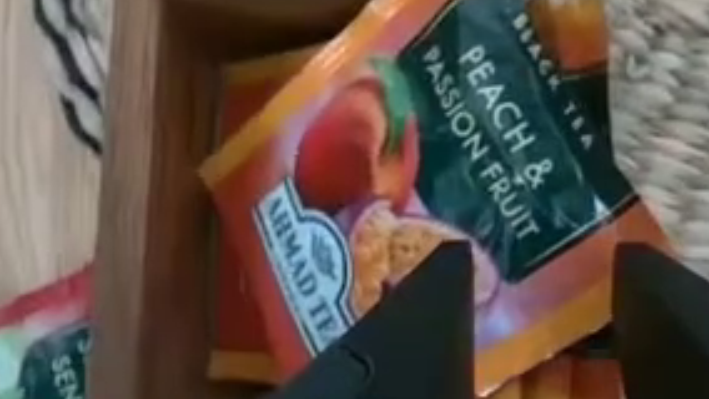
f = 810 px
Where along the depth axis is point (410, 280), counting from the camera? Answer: 93 millimetres.
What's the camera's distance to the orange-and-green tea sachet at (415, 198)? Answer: 127 millimetres.
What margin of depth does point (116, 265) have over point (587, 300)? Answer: 31 millimetres.
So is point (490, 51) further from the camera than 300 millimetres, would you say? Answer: No.
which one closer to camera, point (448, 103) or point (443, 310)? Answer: Point (443, 310).
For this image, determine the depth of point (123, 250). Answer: 141 millimetres.
